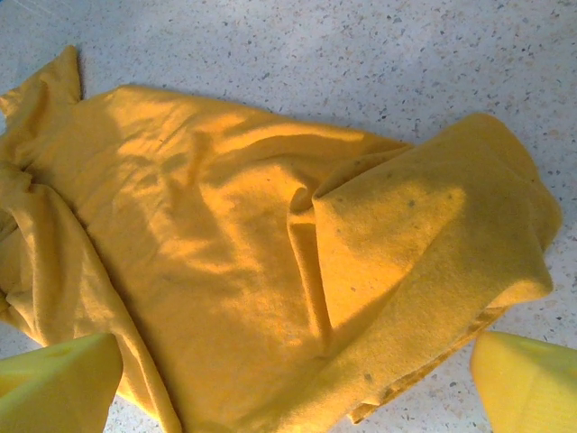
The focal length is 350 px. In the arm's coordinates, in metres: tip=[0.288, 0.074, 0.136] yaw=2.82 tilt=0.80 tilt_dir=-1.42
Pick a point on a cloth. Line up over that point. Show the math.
Cloth: at (281, 270)
Going straight down, the gripper lands at: (368, 329)
Offset right in the picture ~ -0.065 m
Offset up in the picture ~ 0.034 m
Picture right, in the arm's axes = (cos(yaw), sin(yaw)) = (cos(2.82), sin(2.82)) = (-0.949, 0.316)
Picture up, in the arm's axes = (-sin(yaw), cos(yaw)) = (-0.316, -0.949)
Move = offset right * picture right + offset up * picture up = -0.065 * (-0.949, 0.316) + 0.034 * (-0.316, -0.949) = (0.051, -0.053) m
New position = tip + move = (0.288, 0.074) + (0.051, -0.053) = (0.339, 0.021) m
Distance to move = sqrt(0.051**2 + (-0.053)**2) = 0.074 m
Already lined up (within 0.02 m)? 0.074 >= 0.02, so no
